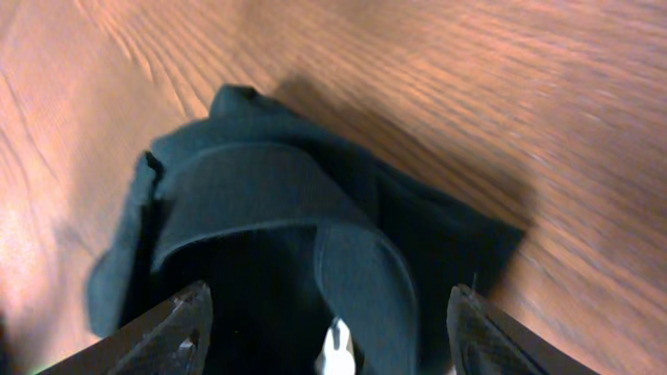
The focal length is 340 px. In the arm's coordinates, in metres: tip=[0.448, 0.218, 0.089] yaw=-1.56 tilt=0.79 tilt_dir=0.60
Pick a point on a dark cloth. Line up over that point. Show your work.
Dark cloth: pixel (269, 213)
Spot straight below the gripper: (395, 292)
Error right in the image ≈ -0.033 m
Error up in the image ≈ 0.030 m
Image right, in the arm's axes = (cos(yaw), sin(yaw)) = (cos(-1.56), sin(-1.56)) = (0.011, -1.000)
Image up, in the arm's axes = (-sin(yaw), cos(yaw)) = (1.000, 0.011)
Move = error right * image right + error up * image up = -0.033 * (0.011, -1.000) + 0.030 * (1.000, 0.011) = (0.030, 0.033) m
Target = tip + move = (0.448, 0.218) + (0.030, 0.033) = (0.478, 0.251) m
Distance to move = sqrt(0.030^2 + 0.033^2) = 0.045 m
Lined up before moving (within 0.02 m)? 0.045 >= 0.02, so no
